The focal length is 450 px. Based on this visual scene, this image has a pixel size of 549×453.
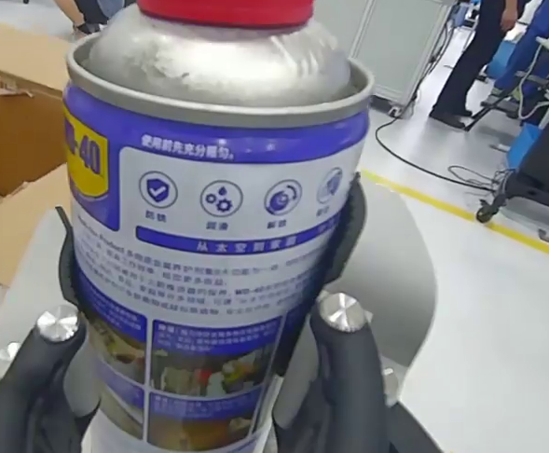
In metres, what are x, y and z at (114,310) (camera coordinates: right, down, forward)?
(-0.035, 0.018, 0.092)

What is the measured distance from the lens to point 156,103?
0.068m

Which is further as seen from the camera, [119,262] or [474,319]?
[474,319]

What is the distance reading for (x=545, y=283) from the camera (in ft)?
6.583

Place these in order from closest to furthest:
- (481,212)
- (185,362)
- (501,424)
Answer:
(185,362), (501,424), (481,212)

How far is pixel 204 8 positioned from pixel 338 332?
61 mm

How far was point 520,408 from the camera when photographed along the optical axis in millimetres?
1375

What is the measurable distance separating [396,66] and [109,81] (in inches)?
138.49

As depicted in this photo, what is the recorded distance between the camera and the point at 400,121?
3.398 meters

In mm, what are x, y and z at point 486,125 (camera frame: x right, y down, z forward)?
(1680, -819, 3917)

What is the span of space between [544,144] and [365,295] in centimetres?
263.3

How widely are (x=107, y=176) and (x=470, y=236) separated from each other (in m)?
2.287

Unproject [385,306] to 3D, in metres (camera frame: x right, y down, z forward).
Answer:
(0.021, 0.016, 0.093)

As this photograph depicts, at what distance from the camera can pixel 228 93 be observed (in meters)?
0.072

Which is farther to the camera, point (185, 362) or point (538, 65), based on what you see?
point (538, 65)

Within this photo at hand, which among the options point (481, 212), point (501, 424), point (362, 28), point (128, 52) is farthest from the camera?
point (362, 28)

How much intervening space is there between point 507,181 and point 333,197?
2562 millimetres

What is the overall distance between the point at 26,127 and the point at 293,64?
450mm

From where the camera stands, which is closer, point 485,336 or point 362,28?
point 485,336

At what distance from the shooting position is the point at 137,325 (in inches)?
3.62

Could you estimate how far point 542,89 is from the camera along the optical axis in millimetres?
3813

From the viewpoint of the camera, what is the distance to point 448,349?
149.4 cm

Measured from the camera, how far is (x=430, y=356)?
144.7 centimetres
